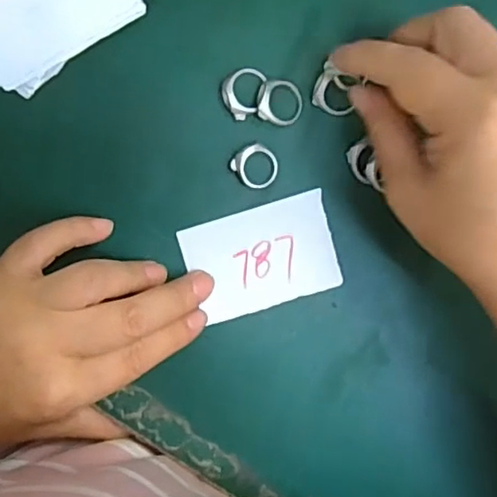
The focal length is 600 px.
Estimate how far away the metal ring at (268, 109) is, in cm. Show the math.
Edge pixels: (279, 79), (279, 126)
True size ≈ 2.3 cm
Apparent size = 126 - 79 = 47 px
Depth = focal length × true size / apparent size = 600 × 2.3 / 47 = 29.4 cm
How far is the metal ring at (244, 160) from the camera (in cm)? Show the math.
Edge pixels: (239, 150), (272, 184)
True size ≈ 2.3 cm
Apparent size = √((272 - 239)² + (184 - 150)²) = 47 px
Depth = focal length × true size / apparent size = 600 × 2.3 / 47 = 29.4 cm
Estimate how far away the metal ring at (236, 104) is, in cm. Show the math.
Edge pixels: (243, 67), (242, 121)
True size ≈ 2.6 cm
Apparent size = √((243 - 242)² + (121 - 67)²) = 54 px
Depth = focal length × true size / apparent size = 600 × 2.6 / 54 = 28.9 cm
